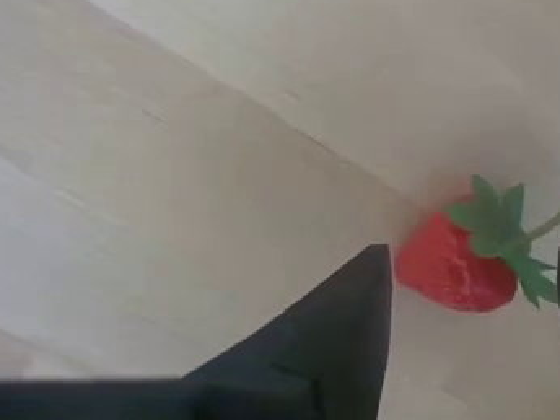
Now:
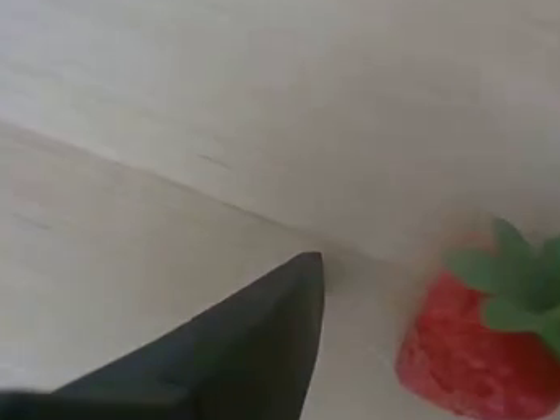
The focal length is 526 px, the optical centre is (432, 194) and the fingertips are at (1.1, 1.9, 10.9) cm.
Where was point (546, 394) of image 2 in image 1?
[502, 288]
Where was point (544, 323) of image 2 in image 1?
[505, 249]
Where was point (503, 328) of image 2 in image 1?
[482, 255]
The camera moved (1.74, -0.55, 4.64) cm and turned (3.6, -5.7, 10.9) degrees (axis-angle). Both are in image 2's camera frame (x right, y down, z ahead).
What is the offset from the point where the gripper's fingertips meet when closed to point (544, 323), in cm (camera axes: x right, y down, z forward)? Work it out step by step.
Match in image 1: (505, 249)
Lens distortion: small
Without the rotation = (505, 249) rotated by (-3.6, 5.7, -10.9) degrees = (572, 264)
Disparity in y = 264 - 323 = -59 px
Pixels from centre = 264 - 194 = 70 px
Depth = (focal length · move down - pixels from centre · move ahead) / disparity = (526 · (-0.55) - 70 · 4.64) / (-59) = (-289.3 - 324.8) / (-59) = -614.1 / (-59) = 10.4 cm
Right of the camera = (x - centre x) · depth / focal length = (544 - 432) · 10.4 / 526 = 2.2 cm
Down from the camera = (y - centre y) · depth / focal length = (323 - 194) · 10.4 / 526 = 2.6 cm
Offset = (right, down, depth) - fingertips = (2.2, 2.6, 10.4) - (1.1, 1.9, 10.9) = (1.1, 0.7, -0.5) cm
Between the fingers? yes
